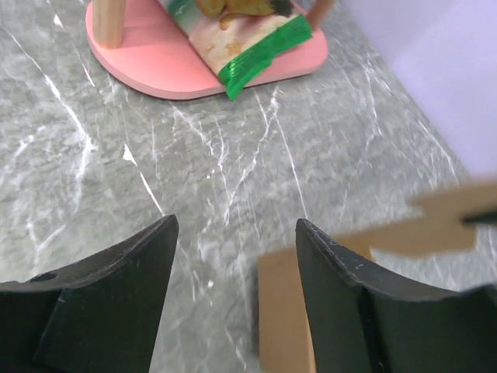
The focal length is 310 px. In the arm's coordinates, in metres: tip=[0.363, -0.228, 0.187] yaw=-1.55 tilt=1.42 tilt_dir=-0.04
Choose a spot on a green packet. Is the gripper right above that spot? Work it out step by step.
Green packet: at (238, 44)
Spot straight below the gripper: (166, 289)
Gap right in the image ~ 0.027 m
Gap up in the image ~ 0.267 m
Image right, in the arm's axes = (cos(yaw), sin(yaw)) = (cos(-1.55), sin(-1.55)) = (0.021, -1.000)
Image up, in the arm's axes = (-sin(yaw), cos(yaw)) = (1.000, 0.021)
Move = gap right * image right + gap up * image up = 0.027 * (0.021, -1.000) + 0.267 * (1.000, 0.021) = (0.268, -0.021) m
New position = tip + move = (0.363, -0.228) + (0.268, -0.021) = (0.631, -0.249) m
Distance to move = sqrt(0.268**2 + (-0.021)**2) = 0.269 m
Lined up (within 0.02 m)? 0.269 >= 0.02, so no
